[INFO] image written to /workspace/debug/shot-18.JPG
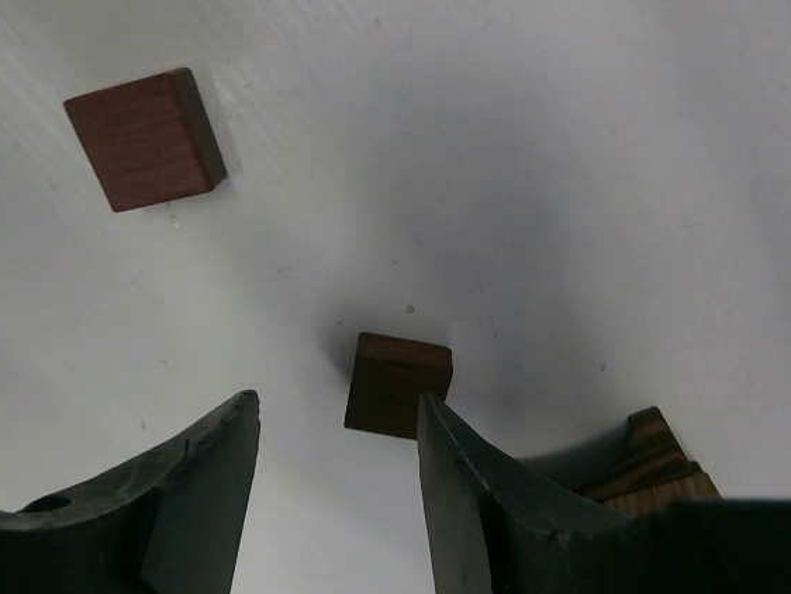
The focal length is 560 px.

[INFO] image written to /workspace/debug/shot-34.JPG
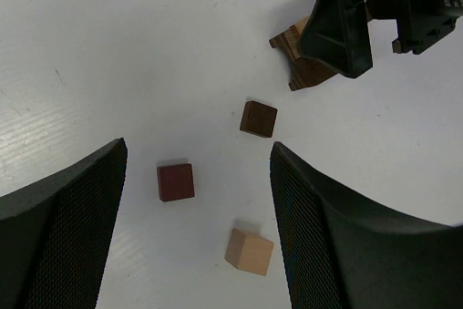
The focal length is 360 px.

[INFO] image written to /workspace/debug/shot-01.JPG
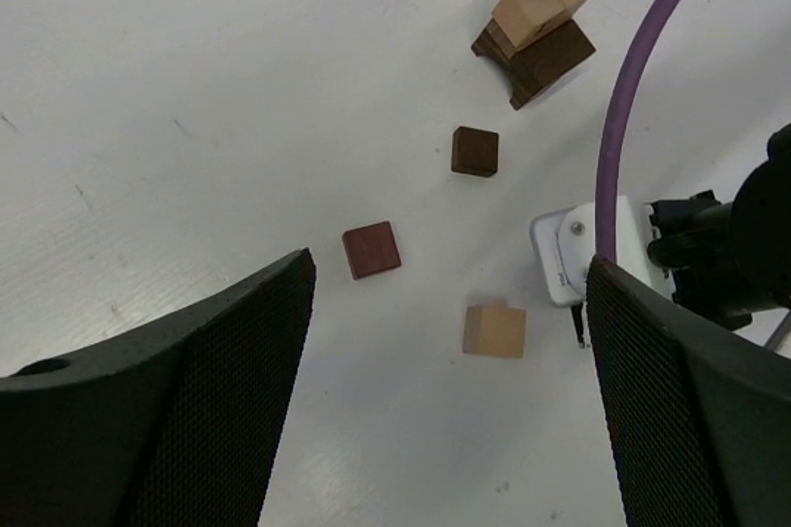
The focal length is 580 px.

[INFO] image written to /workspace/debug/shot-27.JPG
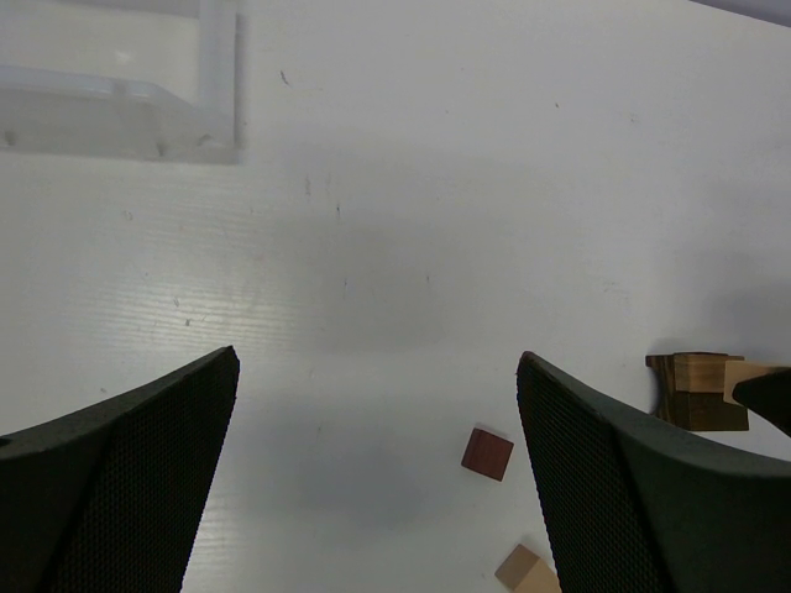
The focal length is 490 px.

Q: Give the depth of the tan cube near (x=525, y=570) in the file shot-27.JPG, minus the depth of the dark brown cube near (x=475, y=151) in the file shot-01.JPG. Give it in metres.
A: -0.060 m
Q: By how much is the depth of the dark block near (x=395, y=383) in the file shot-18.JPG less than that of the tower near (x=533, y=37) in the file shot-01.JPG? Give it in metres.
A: 0.218 m
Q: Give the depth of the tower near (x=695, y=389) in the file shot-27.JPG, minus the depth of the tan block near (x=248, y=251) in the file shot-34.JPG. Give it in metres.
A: 0.063 m
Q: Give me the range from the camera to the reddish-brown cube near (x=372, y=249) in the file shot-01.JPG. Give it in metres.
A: 0.355 m
